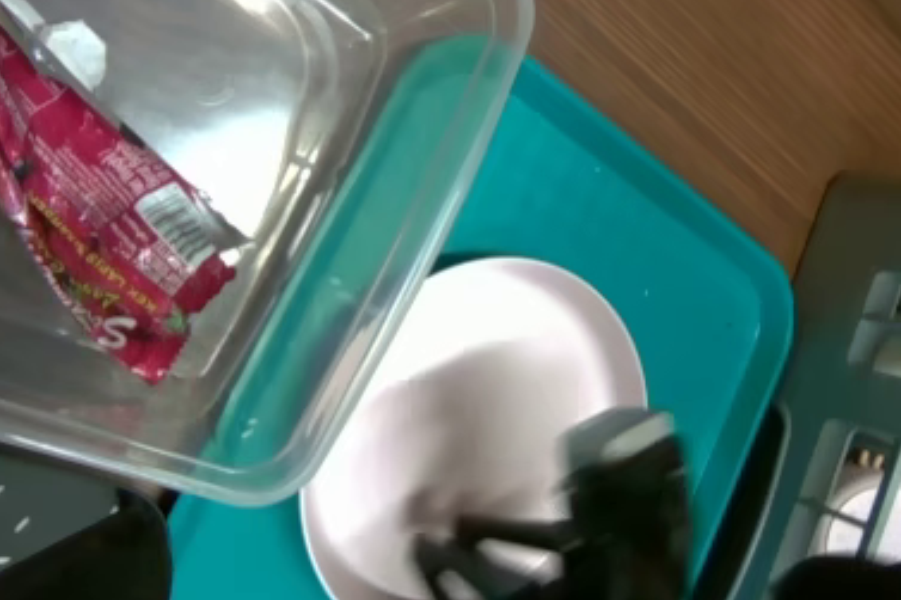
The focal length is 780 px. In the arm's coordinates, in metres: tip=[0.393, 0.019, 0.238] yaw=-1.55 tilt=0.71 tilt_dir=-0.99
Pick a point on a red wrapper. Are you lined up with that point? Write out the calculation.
Red wrapper: pixel (60, 204)
Where the gripper would land if lowered vertically: (174, 317)
Error right in the image ≈ -0.032 m
Error up in the image ≈ 0.041 m
Image right, in the arm's axes = (cos(yaw), sin(yaw)) = (cos(-1.55), sin(-1.55)) = (0.021, -1.000)
Image up, in the arm's axes = (-sin(yaw), cos(yaw)) = (1.000, 0.021)
Move = error right × image right + error up × image up = -0.032 × (0.021, -1.000) + 0.041 × (1.000, 0.021) = (0.040, 0.033) m
Goal = tip + move = (0.393, 0.019) + (0.040, 0.033) = (0.433, 0.052) m
Length of the move = √(0.040² + 0.033²) = 0.052 m
Lined up (within 0.02 m)? 0.052 ≥ 0.02, so no
